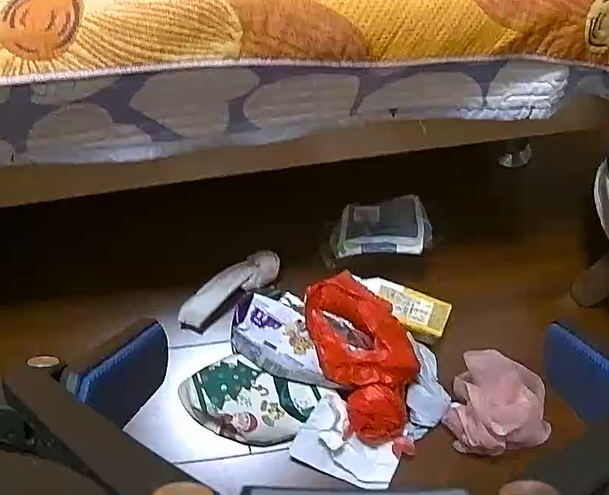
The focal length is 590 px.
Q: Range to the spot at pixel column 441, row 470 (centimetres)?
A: approx. 63.9 cm
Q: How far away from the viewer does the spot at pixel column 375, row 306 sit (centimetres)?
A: approx. 63.0 cm
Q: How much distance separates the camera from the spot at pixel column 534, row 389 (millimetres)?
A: approx. 634 mm
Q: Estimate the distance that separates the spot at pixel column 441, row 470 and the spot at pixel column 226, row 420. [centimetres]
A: approx. 25.2 cm
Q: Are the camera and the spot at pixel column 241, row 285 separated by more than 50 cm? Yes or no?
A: yes
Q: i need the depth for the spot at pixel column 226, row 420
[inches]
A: approx. 24.7 in
